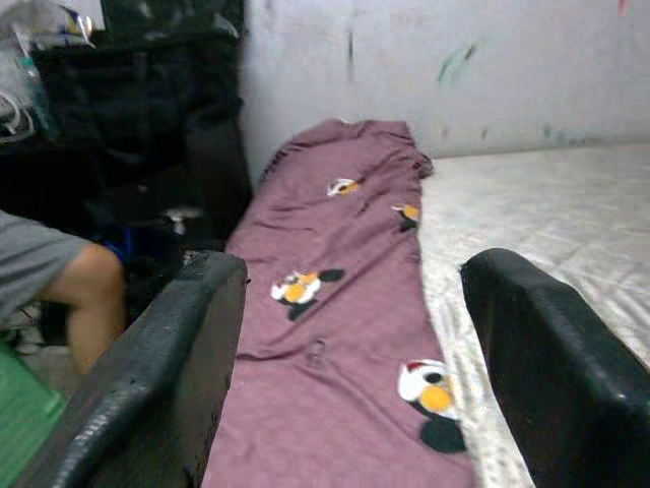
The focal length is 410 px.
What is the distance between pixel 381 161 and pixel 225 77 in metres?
0.47

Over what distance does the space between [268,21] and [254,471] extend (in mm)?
1184

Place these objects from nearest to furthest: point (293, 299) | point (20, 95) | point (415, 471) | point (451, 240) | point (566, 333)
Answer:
point (566, 333)
point (415, 471)
point (293, 299)
point (451, 240)
point (20, 95)

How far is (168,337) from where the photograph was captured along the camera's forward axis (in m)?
0.06

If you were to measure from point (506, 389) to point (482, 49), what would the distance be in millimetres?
1310

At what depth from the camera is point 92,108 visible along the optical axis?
0.99 meters

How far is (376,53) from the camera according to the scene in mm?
1222

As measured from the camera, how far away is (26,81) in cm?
112.9

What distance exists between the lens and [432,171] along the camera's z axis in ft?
3.89

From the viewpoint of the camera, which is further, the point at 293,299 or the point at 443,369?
the point at 293,299

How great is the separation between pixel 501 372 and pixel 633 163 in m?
1.28

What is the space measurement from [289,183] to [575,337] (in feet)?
3.53

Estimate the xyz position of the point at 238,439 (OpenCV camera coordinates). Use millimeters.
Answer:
(-105, 238, 492)

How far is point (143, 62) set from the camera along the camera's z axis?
921 millimetres

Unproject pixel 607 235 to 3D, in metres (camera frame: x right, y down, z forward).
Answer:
(0.544, -0.009, 0.797)

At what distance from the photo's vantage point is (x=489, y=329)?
91mm

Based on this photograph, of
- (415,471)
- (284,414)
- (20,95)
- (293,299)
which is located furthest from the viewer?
(20,95)

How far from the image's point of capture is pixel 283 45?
124.1cm

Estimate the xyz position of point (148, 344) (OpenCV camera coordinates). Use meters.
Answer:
(-0.026, 0.015, 0.061)

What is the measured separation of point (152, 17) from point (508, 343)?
1407mm

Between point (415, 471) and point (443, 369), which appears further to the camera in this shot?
point (443, 369)

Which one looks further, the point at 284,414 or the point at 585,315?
the point at 284,414

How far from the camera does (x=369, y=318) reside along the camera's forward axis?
638 mm
